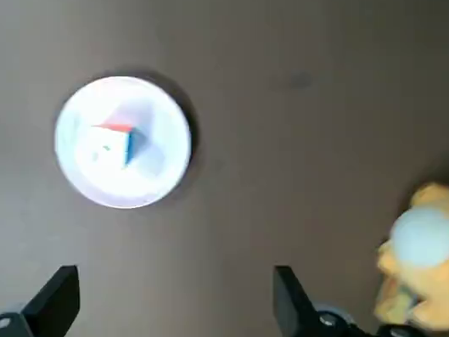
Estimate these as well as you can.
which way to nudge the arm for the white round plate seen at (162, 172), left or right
left
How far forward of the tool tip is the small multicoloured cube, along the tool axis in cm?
27.4
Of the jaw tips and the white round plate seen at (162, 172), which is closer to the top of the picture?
the white round plate seen at (162, 172)
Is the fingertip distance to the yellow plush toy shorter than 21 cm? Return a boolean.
false
